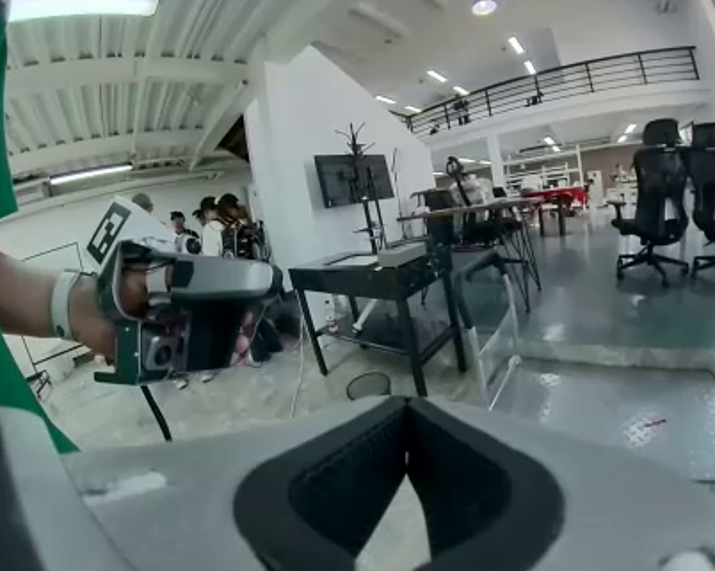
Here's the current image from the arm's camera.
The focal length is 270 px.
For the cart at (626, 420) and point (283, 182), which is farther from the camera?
My answer is point (283, 182).

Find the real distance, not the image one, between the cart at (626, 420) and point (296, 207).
2.61 metres

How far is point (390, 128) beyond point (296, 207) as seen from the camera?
The gap is 1.96 metres.

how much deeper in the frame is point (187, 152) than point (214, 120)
Point (187, 152) is 1.19 metres farther back.

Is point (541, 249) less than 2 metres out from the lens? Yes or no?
No

